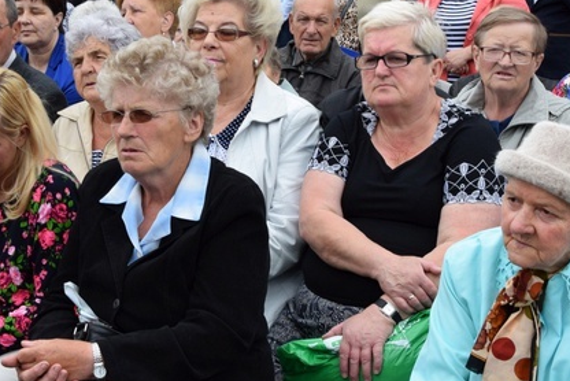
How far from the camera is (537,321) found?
2.72m

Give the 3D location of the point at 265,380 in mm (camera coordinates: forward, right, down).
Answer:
(3111, -62, 590)

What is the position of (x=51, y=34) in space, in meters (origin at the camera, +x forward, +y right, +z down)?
(5.86, -1.37, -0.91)

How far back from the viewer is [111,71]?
3.13m

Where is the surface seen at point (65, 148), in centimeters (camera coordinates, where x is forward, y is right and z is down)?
(437, -96, -18)

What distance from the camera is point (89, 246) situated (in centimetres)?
316

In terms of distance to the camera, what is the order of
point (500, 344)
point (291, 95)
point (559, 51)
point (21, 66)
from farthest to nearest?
point (559, 51), point (21, 66), point (291, 95), point (500, 344)

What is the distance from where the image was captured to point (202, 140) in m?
3.26

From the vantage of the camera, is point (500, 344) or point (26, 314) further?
point (26, 314)

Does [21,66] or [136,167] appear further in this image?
[21,66]

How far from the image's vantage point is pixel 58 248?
3.47 meters

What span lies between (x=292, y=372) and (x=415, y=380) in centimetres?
57

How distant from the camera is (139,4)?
5.51m

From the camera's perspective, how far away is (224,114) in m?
4.00

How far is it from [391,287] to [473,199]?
0.42 meters

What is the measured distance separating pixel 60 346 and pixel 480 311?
1.21 metres

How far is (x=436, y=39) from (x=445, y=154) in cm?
43

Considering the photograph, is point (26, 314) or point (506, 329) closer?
point (506, 329)

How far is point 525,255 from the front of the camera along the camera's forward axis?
271cm

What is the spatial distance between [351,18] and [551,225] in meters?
4.55

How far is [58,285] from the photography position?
3.32m

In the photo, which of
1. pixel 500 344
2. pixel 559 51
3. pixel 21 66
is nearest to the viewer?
pixel 500 344

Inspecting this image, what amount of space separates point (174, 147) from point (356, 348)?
0.87 metres
